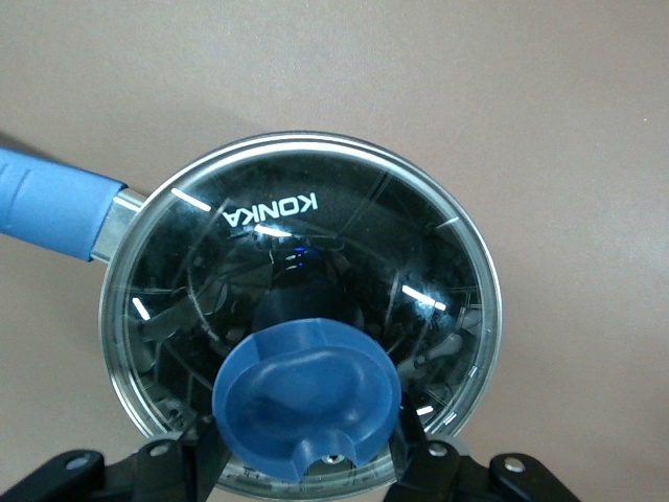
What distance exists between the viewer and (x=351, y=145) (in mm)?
157

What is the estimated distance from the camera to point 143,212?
0.514ft

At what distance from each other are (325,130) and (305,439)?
172mm

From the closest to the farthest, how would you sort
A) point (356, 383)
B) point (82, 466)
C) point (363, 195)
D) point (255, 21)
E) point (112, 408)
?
point (82, 466) → point (356, 383) → point (363, 195) → point (255, 21) → point (112, 408)

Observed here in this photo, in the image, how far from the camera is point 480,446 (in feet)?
0.991

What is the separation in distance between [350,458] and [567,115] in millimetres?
233

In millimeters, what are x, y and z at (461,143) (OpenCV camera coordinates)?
(75, -68, 246)

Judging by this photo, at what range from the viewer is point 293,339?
126 mm

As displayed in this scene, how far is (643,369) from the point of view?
29.4 centimetres

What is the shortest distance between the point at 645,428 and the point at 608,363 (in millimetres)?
68

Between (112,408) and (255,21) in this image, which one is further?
(112,408)

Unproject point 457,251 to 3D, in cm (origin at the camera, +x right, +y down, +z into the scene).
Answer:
(5.1, -0.2, 17.4)

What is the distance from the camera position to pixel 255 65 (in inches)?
8.99

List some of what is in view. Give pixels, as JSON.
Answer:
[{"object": "glass lid", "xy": [302, 304]}]

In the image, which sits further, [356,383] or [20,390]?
[20,390]

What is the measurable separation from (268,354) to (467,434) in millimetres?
234

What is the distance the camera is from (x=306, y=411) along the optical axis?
13.4cm

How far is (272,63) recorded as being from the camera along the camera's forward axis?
0.749 ft
